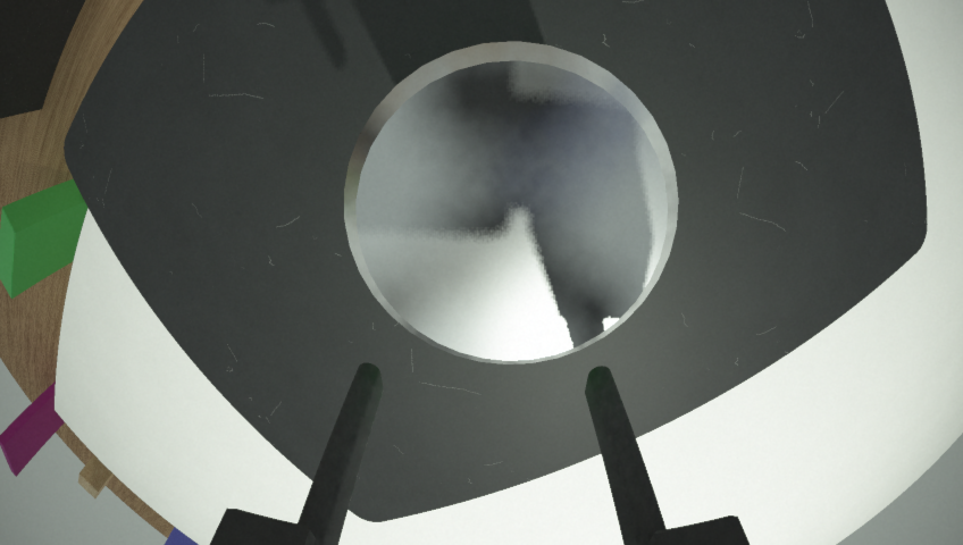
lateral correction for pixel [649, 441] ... right
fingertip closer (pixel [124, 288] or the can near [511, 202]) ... the can near [511, 202]
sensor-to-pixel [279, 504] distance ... 0.323 meters
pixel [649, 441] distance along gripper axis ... 0.107 meters
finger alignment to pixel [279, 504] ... left 0.207 meters, down 0.286 meters
